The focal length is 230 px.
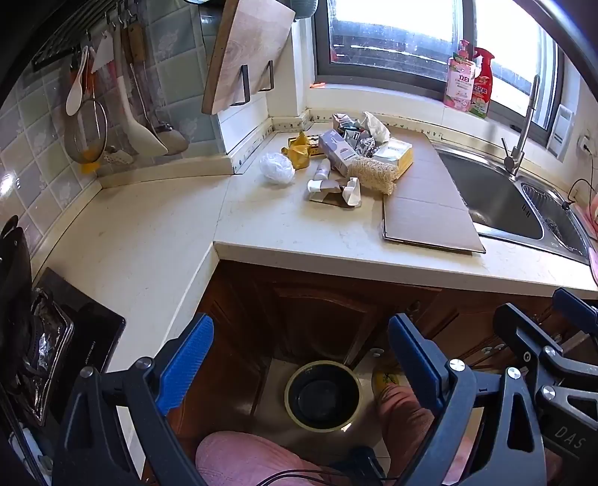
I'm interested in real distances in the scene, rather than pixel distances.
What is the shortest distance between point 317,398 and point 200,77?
1.04m

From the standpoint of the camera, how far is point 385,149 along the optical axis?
15.11 inches

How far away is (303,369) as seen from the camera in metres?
0.67

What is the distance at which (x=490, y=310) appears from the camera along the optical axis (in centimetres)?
32.0

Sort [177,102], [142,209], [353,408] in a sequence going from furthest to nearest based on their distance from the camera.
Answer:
[353,408] > [142,209] > [177,102]

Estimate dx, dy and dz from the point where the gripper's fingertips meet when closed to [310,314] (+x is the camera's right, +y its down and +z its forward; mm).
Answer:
(27, 87, 320)

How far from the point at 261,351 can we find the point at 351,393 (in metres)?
0.34

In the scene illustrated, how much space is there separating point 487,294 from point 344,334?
0.32m

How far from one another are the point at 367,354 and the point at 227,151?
1.961 feet

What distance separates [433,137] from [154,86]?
774 mm

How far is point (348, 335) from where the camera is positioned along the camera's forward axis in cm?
48.9

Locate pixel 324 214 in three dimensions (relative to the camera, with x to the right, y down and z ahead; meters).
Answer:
(0.040, -0.057, 0.337)

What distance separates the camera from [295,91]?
51.1cm

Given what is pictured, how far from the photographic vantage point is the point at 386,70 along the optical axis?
0.57 metres

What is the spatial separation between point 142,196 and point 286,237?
0.38 m

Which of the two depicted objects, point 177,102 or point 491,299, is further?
point 177,102

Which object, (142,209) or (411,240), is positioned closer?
(411,240)

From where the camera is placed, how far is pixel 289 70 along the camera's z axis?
1.524ft

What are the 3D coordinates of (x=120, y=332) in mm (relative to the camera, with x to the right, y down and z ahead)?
(-230, 103, 223)

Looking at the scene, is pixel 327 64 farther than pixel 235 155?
Yes

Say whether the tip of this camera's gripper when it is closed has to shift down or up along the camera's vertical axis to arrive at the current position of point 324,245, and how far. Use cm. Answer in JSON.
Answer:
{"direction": "up", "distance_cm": 4.5}

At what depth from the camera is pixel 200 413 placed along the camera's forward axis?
32.4 cm

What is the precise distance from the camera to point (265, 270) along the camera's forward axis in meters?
0.36

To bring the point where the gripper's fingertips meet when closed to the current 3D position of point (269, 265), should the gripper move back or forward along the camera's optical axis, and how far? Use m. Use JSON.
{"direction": "forward", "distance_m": 0.194}

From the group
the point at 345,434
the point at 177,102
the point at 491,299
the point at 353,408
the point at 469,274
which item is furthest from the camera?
the point at 345,434

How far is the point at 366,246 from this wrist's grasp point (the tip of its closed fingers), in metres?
0.19

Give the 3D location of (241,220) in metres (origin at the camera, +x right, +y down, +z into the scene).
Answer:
(-0.085, -0.050, 0.343)
